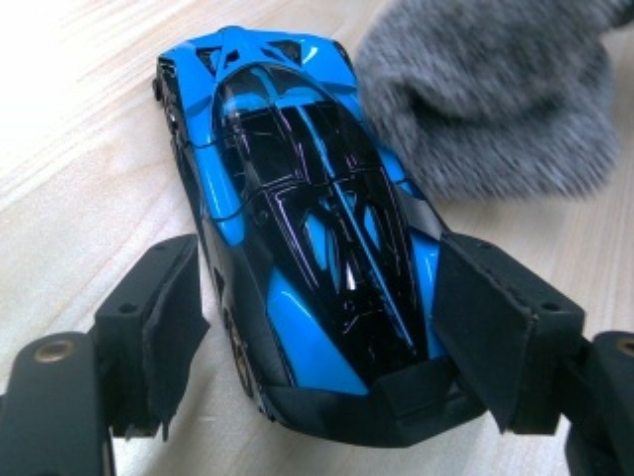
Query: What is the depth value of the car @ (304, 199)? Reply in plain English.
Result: The car @ (304, 199) lies at roughly 4.6 inches from the camera.
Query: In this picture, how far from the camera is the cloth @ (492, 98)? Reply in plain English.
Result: The estimated depth of the cloth @ (492, 98) from the camera is 5.1 inches.
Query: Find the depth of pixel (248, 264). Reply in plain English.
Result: Along the camera's viewing axis, pixel (248, 264) is 4.3 inches out.
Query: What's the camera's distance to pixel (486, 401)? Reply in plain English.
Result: From the look of it, pixel (486, 401) is 3.1 inches from the camera.
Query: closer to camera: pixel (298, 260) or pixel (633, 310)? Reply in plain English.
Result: When pixel (298, 260) and pixel (633, 310) are compared by distance to the camera, the closer is pixel (298, 260).
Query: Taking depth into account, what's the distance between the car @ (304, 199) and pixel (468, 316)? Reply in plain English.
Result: Measured point to point, the car @ (304, 199) and pixel (468, 316) are 2.0 inches apart.
